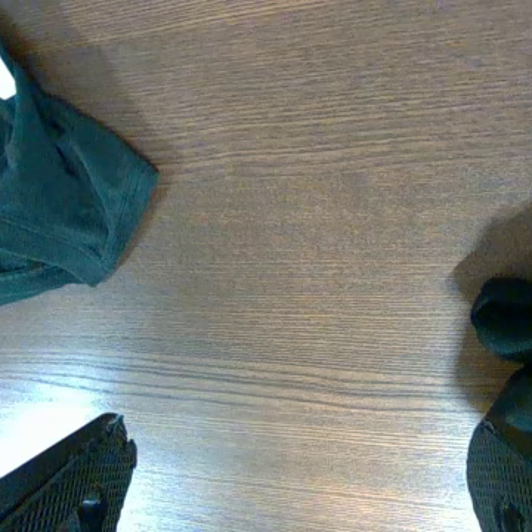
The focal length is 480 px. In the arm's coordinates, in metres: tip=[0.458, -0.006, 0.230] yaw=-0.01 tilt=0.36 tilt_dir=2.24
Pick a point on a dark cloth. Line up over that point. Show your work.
Dark cloth: pixel (2, 204)
Where the gripper would land: (383, 265)
Gap right in the picture ≈ -0.252 m
Gap up in the picture ≈ 0.040 m
Picture right, in the arm's axes = (cos(yaw), sin(yaw)) = (cos(-0.01), sin(-0.01)) = (1.000, -0.010)
Picture up, in the arm's axes = (-sin(yaw), cos(yaw)) = (0.010, 1.000)
Move = gap right × picture right + gap up × picture up = -0.252 × (1.000, -0.010) + 0.040 × (0.010, 1.000) = (-0.252, 0.043) m
New position = tip + move = (0.458, -0.006) + (-0.252, 0.043) = (0.206, 0.037) m
Distance to move = √((-0.252)² + 0.043²) = 0.256 m
Lined up to begin with (within 0.02 m)? 0.256 ≥ 0.02, so no
